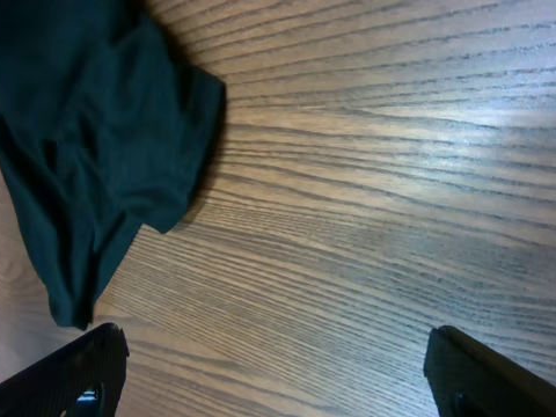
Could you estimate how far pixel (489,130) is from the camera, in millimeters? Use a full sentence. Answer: The camera is separated from pixel (489,130) by 153 mm.
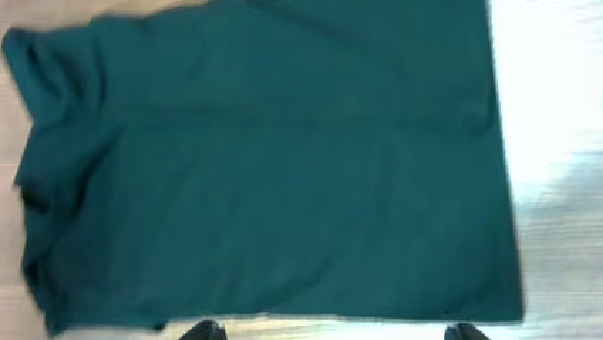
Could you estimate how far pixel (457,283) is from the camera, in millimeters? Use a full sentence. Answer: The camera is separated from pixel (457,283) by 404 mm.
